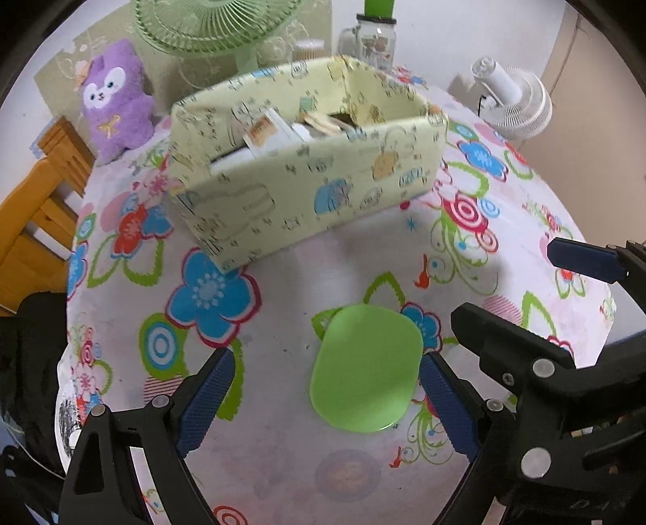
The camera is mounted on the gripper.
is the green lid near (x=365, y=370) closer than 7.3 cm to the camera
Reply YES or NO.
NO
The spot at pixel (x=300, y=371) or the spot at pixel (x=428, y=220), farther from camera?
the spot at pixel (x=428, y=220)
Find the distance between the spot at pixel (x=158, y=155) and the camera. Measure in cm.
26.8 cm
